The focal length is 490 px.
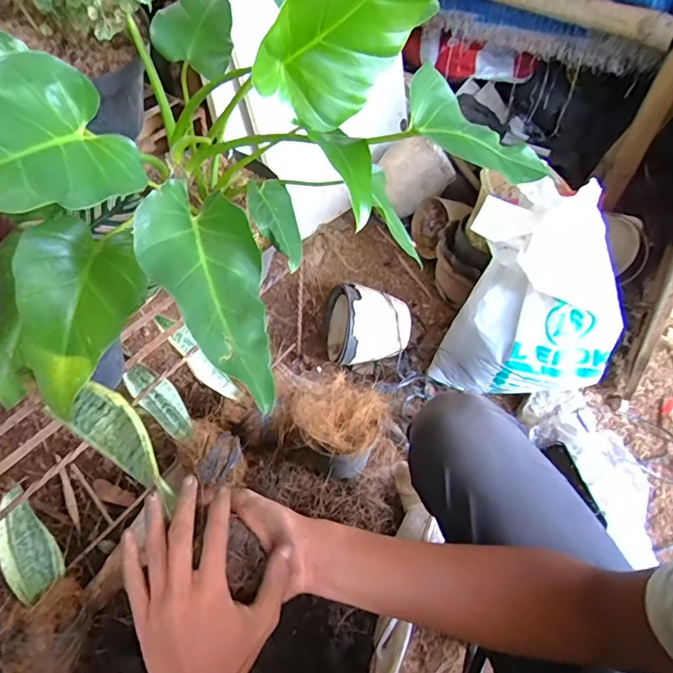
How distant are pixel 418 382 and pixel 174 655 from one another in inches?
30.07

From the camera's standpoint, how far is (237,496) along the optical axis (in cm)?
42.7

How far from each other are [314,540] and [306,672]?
436 millimetres

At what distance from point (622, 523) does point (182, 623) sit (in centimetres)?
79.3

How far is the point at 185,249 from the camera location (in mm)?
413

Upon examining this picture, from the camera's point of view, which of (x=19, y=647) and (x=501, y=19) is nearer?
(x=19, y=647)

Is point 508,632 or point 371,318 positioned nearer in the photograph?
point 508,632

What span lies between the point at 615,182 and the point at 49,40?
1.311 meters

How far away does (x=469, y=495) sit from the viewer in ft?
1.509

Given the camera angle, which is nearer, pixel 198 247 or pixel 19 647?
pixel 198 247

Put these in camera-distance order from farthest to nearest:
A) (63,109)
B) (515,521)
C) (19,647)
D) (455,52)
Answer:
(455,52)
(19,647)
(515,521)
(63,109)

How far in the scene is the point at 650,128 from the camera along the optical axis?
1.147 m

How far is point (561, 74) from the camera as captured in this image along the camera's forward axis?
129.0 cm

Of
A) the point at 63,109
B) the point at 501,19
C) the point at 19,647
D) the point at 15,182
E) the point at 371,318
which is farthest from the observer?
the point at 501,19

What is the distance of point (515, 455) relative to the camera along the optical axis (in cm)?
48.1

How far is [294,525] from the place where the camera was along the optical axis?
1.378 ft

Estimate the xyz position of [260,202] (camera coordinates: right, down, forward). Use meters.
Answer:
(-0.096, -0.169, 0.614)

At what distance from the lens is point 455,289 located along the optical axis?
1160 mm

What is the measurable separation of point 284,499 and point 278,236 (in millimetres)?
499

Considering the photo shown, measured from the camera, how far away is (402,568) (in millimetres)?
409

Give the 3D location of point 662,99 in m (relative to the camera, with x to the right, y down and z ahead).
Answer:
(0.715, -0.520, 1.069)

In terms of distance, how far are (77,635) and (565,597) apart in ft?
2.133

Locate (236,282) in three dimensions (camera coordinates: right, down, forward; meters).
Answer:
(-0.086, -0.046, 0.418)
